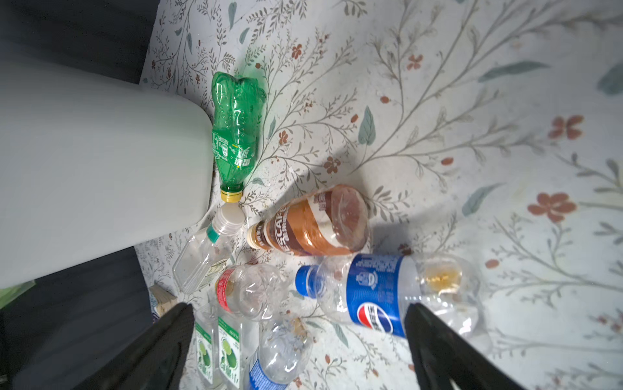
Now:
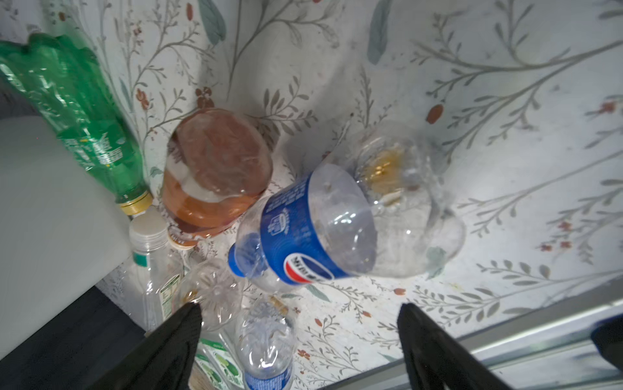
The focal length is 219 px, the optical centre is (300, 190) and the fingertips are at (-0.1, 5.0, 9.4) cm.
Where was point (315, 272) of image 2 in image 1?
[381, 323]
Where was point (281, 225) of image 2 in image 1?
[369, 281]
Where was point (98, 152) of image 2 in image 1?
[237, 156]
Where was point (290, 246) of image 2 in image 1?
[372, 298]
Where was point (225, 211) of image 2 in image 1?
[331, 251]
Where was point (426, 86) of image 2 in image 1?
[493, 245]
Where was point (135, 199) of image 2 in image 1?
[233, 193]
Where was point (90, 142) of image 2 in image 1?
[237, 149]
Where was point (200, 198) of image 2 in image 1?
[327, 239]
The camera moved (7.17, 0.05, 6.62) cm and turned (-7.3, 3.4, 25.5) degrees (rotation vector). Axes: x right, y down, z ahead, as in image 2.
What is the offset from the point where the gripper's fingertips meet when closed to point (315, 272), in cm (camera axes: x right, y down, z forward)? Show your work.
In image 1: (381, 323)
Lens distortion: small
Corrected for the turn = (381, 323) rotated by (7.3, -3.4, -25.5) degrees = (402, 245)
Shift in x = 402 - 315 = 87 px
Pixels from centre = 402 - 300 = 102 px
Depth = (focal length × move right - pixels from centre × move ahead) / shift = (219 × 7.17 - 102 × 6.62) / 87 = (1570.23 - 675.24) / 87 = 894.99 / 87 = 10.3 cm
Right of the camera ≈ 0.7 cm
Down from the camera ≈ 3.6 cm
From the fingertips = (right, down, depth) - fingertips = (0.7, 3.6, 10.3) - (-0.1, 5.0, 9.4) = (0.8, -1.4, 0.9) cm
Between the fingers? maybe
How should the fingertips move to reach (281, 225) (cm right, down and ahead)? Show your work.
In image 1: (369, 281)
Lens distortion: small
Corrected for the turn = (369, 281) rotated by (7.3, -3.4, -25.5) degrees = (378, 216)
Shift in x = 378 - 281 = 97 px
Pixels from centre = 378 - 300 = 78 px
Depth = (focal length × move right - pixels from centre × move ahead) / shift = (219 × 7.17 - 78 × 6.62) / 97 = (1570.23 - 516.36) / 97 = 1053.87 / 97 = 10.9 cm
Right of the camera = (x - centre x) × depth / focal length = (281 - 300) × 10.9 / 219 = -0.9 cm
Down from the camera = (y - centre y) × depth / focal length = (225 - 190) × 10.9 / 219 = 1.7 cm
From the fingertips = (right, down, depth) - fingertips = (-0.9, 1.7, 10.9) - (-0.1, 5.0, 9.4) = (-0.8, -3.3, 1.5) cm
Between the fingers? no
